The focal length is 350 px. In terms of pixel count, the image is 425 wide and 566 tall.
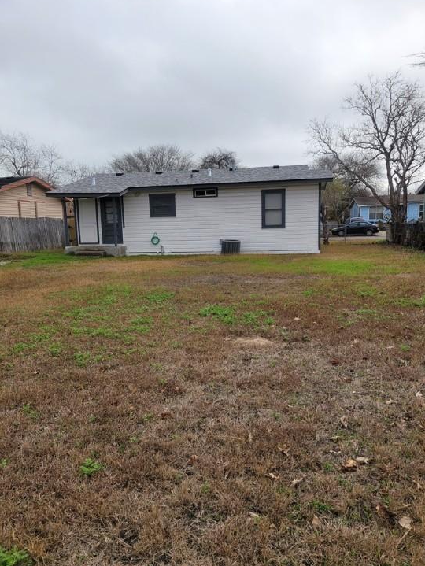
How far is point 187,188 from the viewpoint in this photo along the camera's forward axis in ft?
47.2

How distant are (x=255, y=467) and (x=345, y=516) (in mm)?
509

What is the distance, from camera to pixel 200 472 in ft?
6.58

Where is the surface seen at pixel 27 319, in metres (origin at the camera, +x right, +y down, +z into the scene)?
(-2.70, 0.53, 5.17)

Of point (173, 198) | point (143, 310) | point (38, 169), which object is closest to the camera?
point (143, 310)

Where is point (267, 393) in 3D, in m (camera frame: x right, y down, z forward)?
(0.44, 0.89, 2.89)

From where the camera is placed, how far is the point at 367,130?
21045mm

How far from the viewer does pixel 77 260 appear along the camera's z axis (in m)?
13.4

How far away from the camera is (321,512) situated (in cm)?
172

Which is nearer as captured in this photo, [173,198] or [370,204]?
[173,198]

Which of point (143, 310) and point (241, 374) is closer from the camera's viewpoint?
point (241, 374)

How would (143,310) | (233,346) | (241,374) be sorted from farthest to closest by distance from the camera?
(143,310)
(233,346)
(241,374)

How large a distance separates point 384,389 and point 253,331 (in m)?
1.84

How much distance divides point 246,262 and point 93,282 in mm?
5096

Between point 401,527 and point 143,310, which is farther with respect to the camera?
point 143,310

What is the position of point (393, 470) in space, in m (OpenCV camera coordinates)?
(1.01, 1.04, 1.99)

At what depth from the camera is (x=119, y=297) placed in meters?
6.57

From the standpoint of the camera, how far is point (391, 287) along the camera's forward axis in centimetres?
673

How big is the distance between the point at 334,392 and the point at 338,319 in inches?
85.3

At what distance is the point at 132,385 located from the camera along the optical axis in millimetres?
3042

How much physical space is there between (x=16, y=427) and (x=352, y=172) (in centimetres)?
2235

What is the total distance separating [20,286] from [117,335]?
4.73 m

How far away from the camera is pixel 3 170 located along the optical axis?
125 feet
